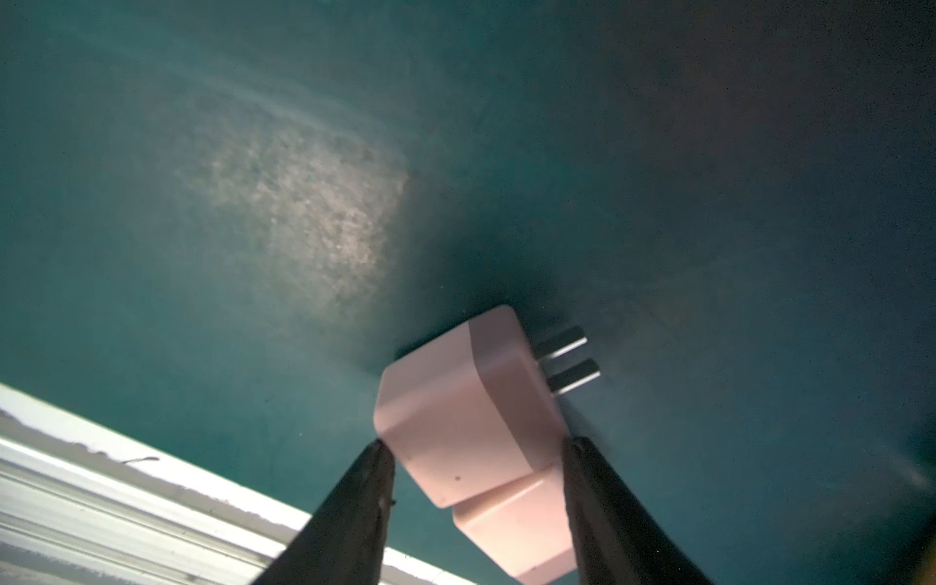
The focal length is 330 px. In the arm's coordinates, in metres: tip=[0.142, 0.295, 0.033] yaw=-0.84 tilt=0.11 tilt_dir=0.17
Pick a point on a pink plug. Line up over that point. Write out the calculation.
Pink plug: pixel (457, 400)
Spot straight below the gripper: (466, 472)
Offset right in the image ≈ -0.003 m
Offset up in the image ≈ 0.024 m
Image right, in the arm's axes = (cos(yaw), sin(yaw)) = (cos(-0.84), sin(-0.84)) = (0.667, -0.745)
Image up, in the arm's axes = (-sin(yaw), cos(yaw)) = (0.745, 0.667)
Move = offset right × image right + offset up × image up = -0.003 × (0.667, -0.745) + 0.024 × (0.745, 0.667) = (0.016, 0.018) m
New position = tip + move = (0.142, 0.295) + (0.016, 0.018) = (0.158, 0.313) m
Distance to move = √(0.016² + 0.018²) = 0.024 m
Lined up before moving (within 0.02 m)? 0.024 ≥ 0.02, so no
